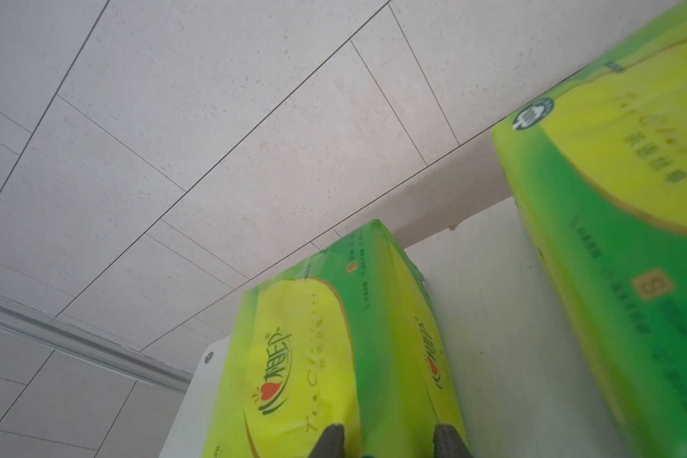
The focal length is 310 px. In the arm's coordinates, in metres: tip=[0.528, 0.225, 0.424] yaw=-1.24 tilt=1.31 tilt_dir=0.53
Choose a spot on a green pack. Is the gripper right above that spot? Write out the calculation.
Green pack: at (669, 163)
Spot straight below the gripper: (389, 437)
Gap right in the image ~ 0.096 m
Gap up in the image ~ 0.041 m
Image right, in the arm's axes = (cos(yaw), sin(yaw)) = (cos(-1.24), sin(-1.24)) = (0.325, -0.946)
Image up, in the arm's axes = (-sin(yaw), cos(yaw)) = (0.946, 0.325)
Move = gap right * image right + gap up * image up = 0.096 * (0.325, -0.946) + 0.041 * (0.946, 0.325) = (0.070, -0.077) m
Target = tip + move = (0.528, 0.225) + (0.070, -0.077) = (0.598, 0.148) m
Length of the move = sqrt(0.070**2 + (-0.077)**2) = 0.104 m
Lined up (within 0.02 m)? 0.104 >= 0.02, so no
